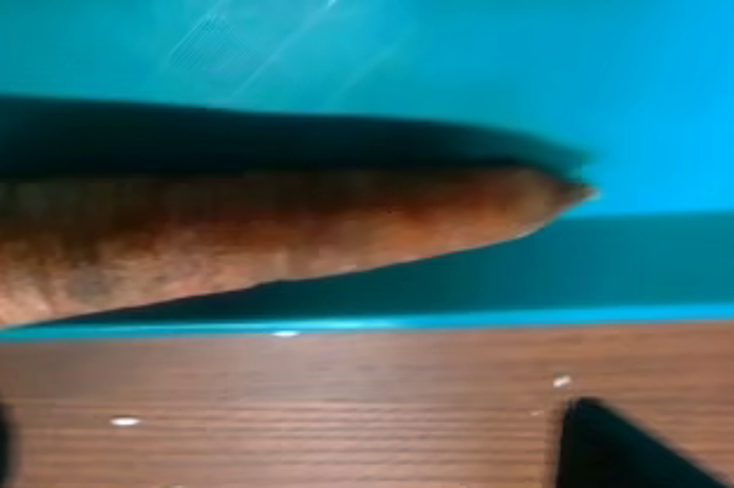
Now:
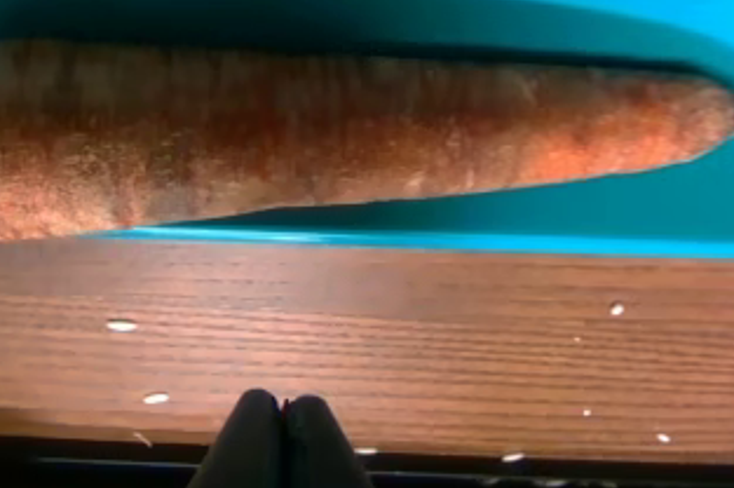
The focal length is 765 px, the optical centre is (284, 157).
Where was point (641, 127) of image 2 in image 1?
[468, 207]
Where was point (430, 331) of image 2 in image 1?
[397, 412]
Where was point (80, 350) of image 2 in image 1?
[95, 447]
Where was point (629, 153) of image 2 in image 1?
[463, 229]
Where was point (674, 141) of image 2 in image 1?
[501, 216]
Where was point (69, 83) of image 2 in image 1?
[16, 218]
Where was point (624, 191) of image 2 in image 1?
[496, 268]
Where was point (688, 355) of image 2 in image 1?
[653, 422]
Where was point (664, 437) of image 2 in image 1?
out of view
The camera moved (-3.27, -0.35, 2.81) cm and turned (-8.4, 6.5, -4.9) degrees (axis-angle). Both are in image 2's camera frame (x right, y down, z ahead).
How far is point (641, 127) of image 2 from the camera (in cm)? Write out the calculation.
Match in image 1: (468, 207)
Lens distortion: small
With the camera's turn undone = (468, 207) rotated by (8.4, -6.5, 4.9) degrees = (378, 106)
Parallax in x = 378 - 641 = -263 px
Pixels from centre = 378 - 284 = 94 px
Depth = (focal length * move right - pixels from centre * move ahead) / parallax = (765 * (-3.27) - 94 * 2.81) / (-263) = (-2501.55 - 264.14) / (-263) = -2765.69 / (-263) = 10.5 cm
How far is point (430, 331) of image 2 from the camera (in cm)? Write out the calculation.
Match in image 1: (397, 412)
Lens distortion: small
With the camera's turn undone = (397, 412) rotated by (8.4, -6.5, 4.9) degrees = (290, 295)
Parallax in x = 290 - 430 = -140 px
Pixels from centre = 290 - 284 = 6 px
Depth = (focal length * move right - pixels from centre * move ahead) / parallax = (765 * (-3.27) - 6 * 2.81) / (-140) = (-2501.55 - 16.86) / (-140) = -2518.41 / (-140) = 18.0 cm
